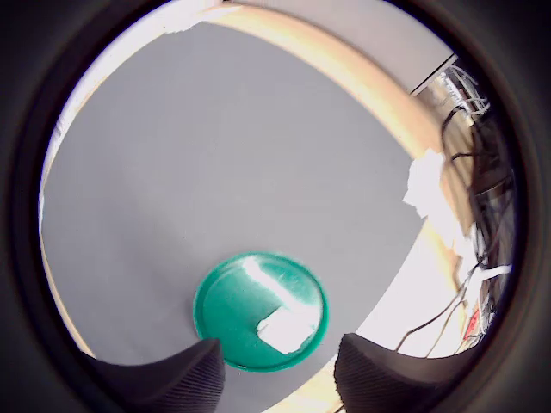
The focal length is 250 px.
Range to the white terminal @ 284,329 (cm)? About 13.3 cm.
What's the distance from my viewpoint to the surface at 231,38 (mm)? About 176 mm.
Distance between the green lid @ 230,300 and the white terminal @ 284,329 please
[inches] About 1.5 in.
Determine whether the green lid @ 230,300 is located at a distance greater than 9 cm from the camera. Yes.
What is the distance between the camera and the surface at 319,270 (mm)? About 153 mm.
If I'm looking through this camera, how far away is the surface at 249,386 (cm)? About 12.8 cm.
